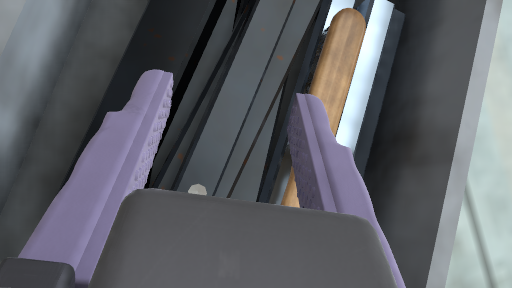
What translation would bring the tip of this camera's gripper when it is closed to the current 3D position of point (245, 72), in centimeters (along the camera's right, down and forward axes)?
(0.3, -3.0, 10.8)

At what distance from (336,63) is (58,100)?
223 millimetres

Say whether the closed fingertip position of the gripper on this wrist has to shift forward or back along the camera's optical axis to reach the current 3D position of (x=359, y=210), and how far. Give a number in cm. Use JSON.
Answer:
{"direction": "back", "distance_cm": 6.1}

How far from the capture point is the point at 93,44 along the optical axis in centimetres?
34.6

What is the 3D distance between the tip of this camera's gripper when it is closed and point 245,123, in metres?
0.130

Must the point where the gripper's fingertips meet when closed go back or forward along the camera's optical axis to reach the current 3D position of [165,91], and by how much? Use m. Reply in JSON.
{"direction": "back", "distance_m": 0.022}

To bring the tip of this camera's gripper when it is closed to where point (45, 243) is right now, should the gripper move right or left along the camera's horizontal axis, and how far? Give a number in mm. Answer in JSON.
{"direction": "left", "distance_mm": 30}

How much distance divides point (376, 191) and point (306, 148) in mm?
243

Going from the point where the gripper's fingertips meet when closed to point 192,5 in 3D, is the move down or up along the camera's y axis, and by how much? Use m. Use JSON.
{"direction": "up", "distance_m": 0.087}

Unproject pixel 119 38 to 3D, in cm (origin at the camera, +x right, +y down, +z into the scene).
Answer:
(-11.4, -8.8, 35.3)

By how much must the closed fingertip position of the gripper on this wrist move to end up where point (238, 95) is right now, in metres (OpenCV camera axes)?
(-0.002, -0.014, 0.105)

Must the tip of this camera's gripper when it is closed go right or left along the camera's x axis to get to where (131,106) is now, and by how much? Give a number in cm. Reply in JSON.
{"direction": "left", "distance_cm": 2.9}

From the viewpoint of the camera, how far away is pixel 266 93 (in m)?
0.305

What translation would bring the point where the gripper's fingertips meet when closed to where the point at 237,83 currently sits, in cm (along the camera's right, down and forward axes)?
(-0.3, -2.2, 10.5)

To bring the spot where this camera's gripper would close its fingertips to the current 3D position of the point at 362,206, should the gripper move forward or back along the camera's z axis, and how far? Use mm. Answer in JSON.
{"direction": "back", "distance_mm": 59}

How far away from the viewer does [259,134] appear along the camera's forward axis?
0.303 m

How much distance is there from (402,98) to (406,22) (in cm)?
9.0

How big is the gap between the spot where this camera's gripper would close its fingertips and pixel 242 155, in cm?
12.9

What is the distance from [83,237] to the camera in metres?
0.083

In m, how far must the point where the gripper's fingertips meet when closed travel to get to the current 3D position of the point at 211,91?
0.129
